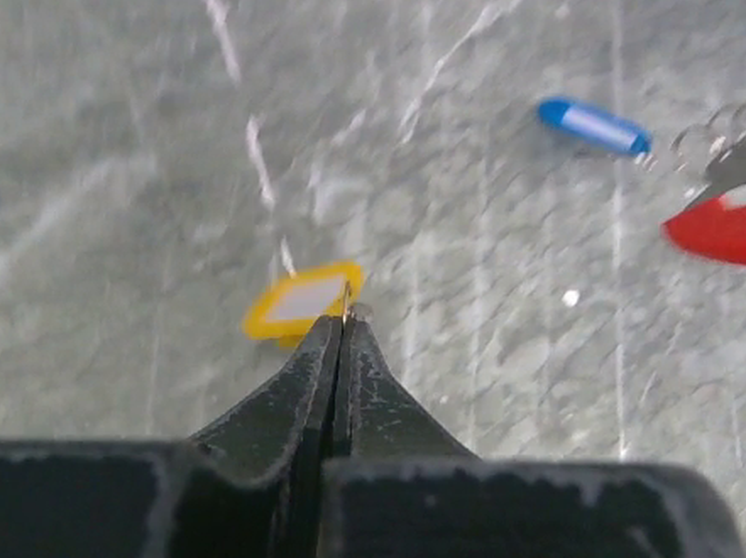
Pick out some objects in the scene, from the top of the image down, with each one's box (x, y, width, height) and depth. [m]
blue marker cap: [536, 98, 115, 59]; 0.282 m
yellow plastic object: [244, 262, 118, 85]; 0.208 m

